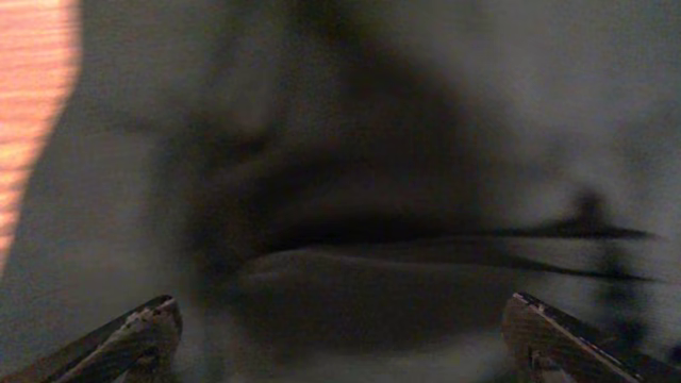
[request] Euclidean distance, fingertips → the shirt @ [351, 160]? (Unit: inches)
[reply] 2.9
